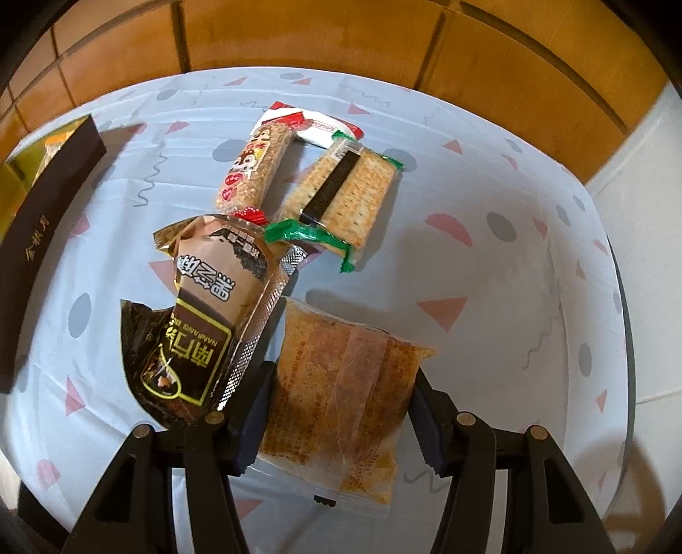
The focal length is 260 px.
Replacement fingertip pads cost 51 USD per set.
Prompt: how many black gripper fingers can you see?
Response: There are two black gripper fingers.

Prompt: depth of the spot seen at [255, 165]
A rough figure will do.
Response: About 14 centimeters.

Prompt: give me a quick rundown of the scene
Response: A gripper is reaching over a table with several wrapped snacks grouped on it. Part of a dark box shows at the left, and there's wood panelling behind the table.

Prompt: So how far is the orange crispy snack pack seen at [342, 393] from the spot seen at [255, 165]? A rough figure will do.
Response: About 14 centimeters.

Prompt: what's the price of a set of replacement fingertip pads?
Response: 51 USD

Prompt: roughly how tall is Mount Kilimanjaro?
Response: It's about 5,895 metres above sea level.

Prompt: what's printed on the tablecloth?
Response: Triangles, ovals, half-circles and squiggly lines

